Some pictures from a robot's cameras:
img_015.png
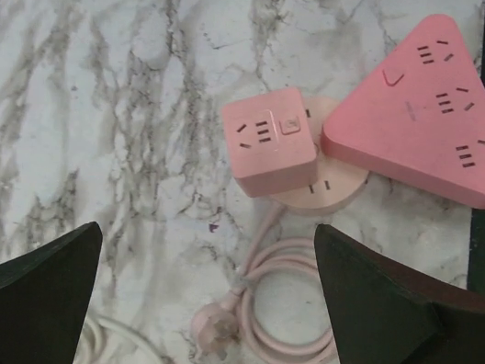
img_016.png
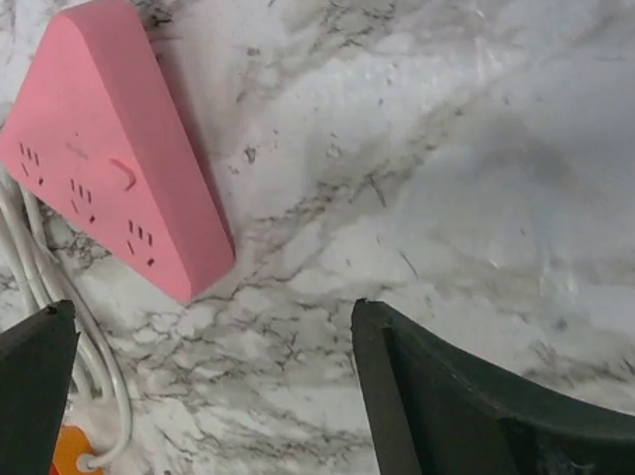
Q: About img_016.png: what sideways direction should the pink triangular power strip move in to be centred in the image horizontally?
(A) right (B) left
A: A
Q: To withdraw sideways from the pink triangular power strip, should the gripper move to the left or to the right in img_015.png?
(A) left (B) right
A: A
